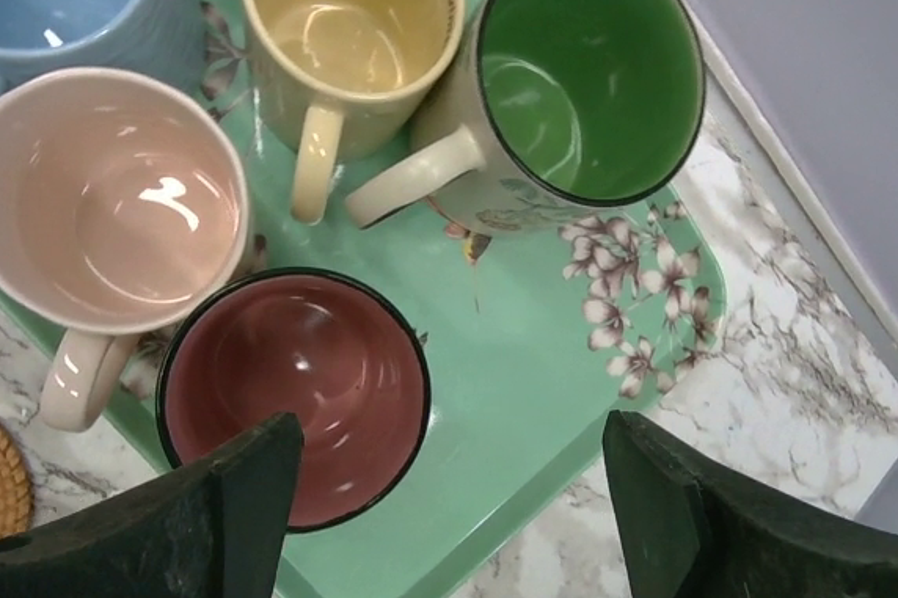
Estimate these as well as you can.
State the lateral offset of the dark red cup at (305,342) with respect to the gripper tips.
left 0.077 m

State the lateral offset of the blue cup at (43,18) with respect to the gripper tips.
left 0.179 m

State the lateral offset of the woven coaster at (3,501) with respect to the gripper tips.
left 0.206 m

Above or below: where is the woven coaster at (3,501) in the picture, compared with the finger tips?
below

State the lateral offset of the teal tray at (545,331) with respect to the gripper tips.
right 0.047 m

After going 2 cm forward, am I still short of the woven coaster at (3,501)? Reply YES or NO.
YES

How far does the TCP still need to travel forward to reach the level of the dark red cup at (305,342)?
about 0.114 m

